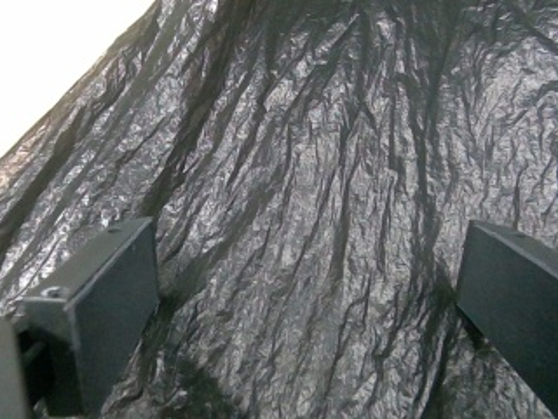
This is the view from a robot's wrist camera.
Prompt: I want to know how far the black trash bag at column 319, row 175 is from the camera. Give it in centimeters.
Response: 12.5 cm

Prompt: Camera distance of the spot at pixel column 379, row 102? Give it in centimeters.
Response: 13.5 cm

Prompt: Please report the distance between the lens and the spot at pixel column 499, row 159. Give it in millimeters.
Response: 127 mm

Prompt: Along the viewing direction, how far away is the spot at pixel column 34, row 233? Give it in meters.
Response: 0.112 m

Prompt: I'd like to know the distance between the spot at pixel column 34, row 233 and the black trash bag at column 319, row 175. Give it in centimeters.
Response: 9.0 cm

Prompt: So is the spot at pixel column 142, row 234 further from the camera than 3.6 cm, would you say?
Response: yes

